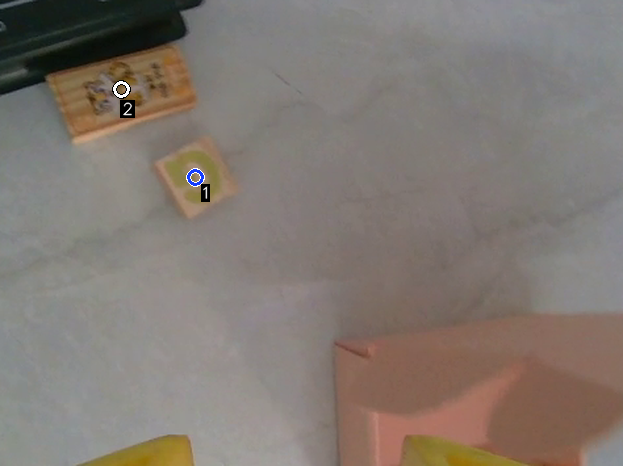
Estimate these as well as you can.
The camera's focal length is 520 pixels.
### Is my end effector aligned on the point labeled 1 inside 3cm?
No

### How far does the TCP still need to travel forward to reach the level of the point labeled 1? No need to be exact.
17cm

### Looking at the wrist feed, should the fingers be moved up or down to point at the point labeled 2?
Up

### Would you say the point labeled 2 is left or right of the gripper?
Left

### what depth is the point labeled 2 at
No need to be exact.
23cm

